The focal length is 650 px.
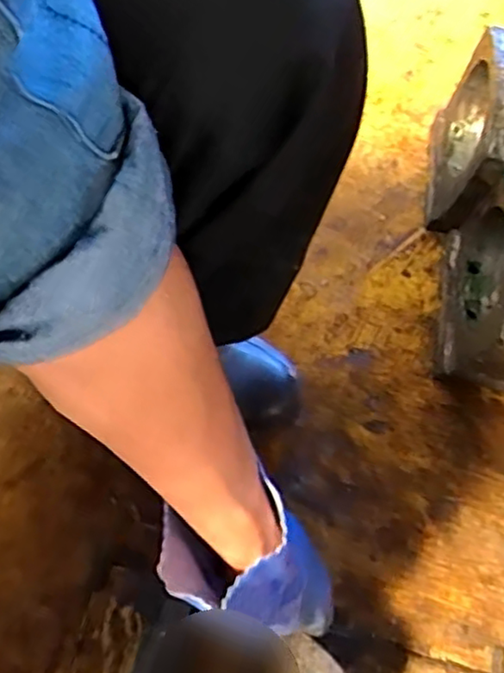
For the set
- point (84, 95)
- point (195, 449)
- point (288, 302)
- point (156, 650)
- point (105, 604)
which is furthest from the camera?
point (288, 302)

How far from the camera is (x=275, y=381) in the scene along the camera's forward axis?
25.55 inches

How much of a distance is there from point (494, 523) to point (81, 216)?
571 mm

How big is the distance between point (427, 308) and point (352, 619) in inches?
12.65

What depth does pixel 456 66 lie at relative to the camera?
2.529 feet

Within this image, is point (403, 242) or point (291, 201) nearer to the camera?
point (291, 201)

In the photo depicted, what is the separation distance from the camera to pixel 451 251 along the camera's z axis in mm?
722

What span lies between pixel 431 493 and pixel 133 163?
0.540 m

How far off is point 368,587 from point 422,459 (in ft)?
0.437

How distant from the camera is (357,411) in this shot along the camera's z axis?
695mm

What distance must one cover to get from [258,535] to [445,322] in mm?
366

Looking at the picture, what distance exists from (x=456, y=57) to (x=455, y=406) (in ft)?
1.375

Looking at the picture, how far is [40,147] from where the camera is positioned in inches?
8.12

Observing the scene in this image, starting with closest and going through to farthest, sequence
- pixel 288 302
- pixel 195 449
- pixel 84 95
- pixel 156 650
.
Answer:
pixel 84 95 → pixel 195 449 → pixel 156 650 → pixel 288 302

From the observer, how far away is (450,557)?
0.658 meters

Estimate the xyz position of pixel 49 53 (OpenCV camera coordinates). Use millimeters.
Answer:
(-69, -96, 207)

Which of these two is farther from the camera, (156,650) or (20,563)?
(20,563)

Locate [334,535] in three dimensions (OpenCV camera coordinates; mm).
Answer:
(79, 189, 656)

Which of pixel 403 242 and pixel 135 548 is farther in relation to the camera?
pixel 403 242

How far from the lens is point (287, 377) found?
65.2 centimetres

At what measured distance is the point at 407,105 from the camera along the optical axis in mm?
779

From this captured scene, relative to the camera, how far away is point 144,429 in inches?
13.14

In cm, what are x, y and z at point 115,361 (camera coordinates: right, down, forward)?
(-6.3, 1.1, 29.7)
